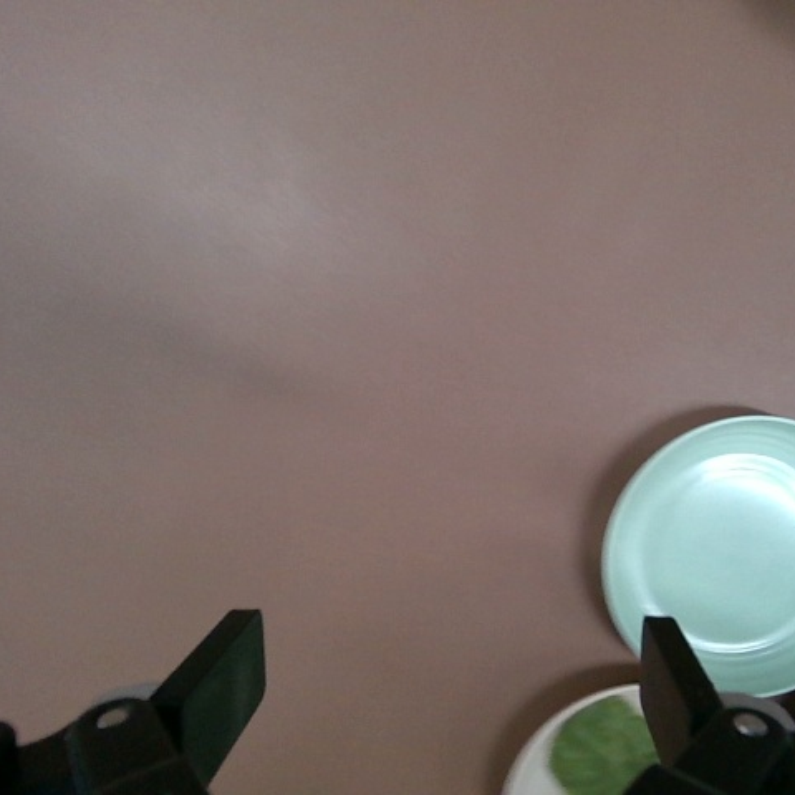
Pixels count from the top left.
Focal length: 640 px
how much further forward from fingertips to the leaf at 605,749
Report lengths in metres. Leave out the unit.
0.266

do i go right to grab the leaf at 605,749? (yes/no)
yes

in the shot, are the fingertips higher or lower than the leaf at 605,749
higher

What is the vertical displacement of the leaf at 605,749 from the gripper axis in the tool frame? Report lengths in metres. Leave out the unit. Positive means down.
+0.203

